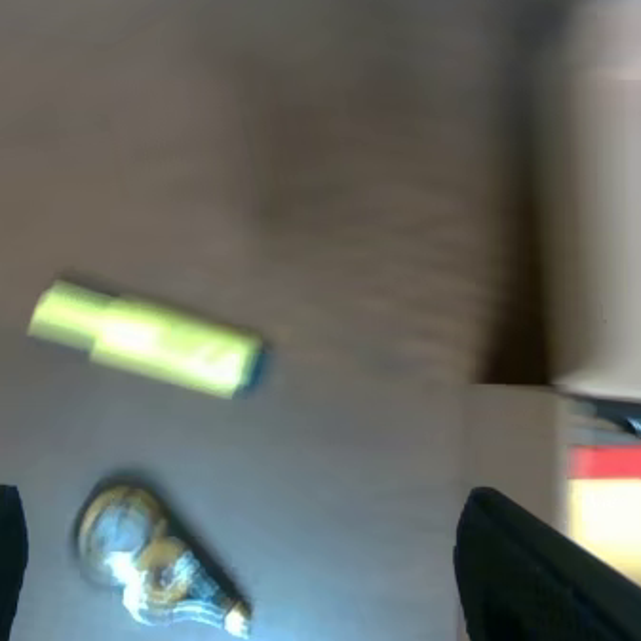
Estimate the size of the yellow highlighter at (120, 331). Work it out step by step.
Real size: about 12.1 cm
Edges: (35, 308), (259, 369)
Size in the image = sqrt((259 - 35)^2 + (369 - 308)^2) = 232 px
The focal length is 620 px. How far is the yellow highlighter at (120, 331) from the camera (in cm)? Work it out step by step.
Distance = focal length * real size / size in the image = 620 * 12.1 / 232 = 32.3 cm
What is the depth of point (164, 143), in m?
0.329
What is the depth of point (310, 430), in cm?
31.4
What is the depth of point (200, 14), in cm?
33.5
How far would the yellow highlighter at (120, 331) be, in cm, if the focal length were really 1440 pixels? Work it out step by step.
Distance = focal length * real size / size in the image = 1440 * 12.1 / 232 = 75.1 cm
